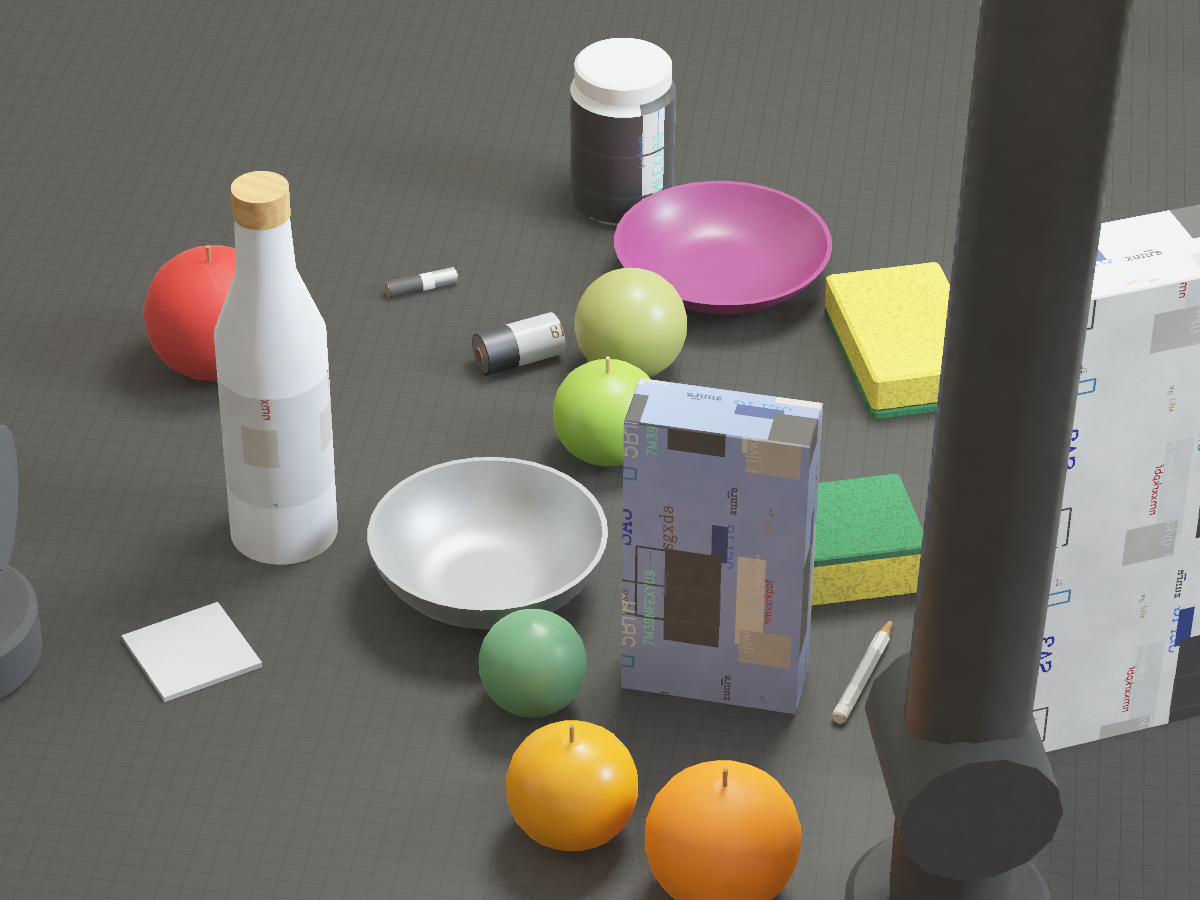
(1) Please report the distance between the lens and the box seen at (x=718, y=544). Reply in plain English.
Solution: Approximately 1.70 m.
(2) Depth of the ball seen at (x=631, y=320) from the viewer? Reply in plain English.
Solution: Somewhere near 1.94 m.
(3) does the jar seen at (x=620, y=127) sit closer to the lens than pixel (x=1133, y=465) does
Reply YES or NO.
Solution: NO
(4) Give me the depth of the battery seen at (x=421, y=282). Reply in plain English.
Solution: Estimated at 2.05 m.
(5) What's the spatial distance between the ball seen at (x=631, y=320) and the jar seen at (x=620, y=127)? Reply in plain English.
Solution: About 0.17 m.
